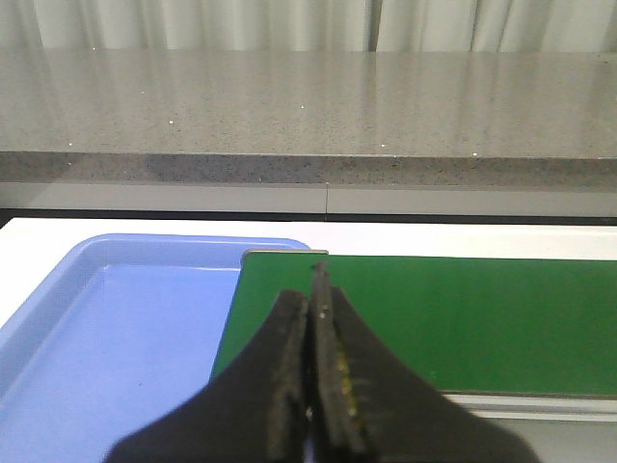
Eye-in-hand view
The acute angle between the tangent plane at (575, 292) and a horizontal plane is 2 deg.
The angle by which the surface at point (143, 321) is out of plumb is 89 deg.
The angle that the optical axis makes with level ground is 31 deg.
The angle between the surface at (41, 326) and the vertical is 16 deg.
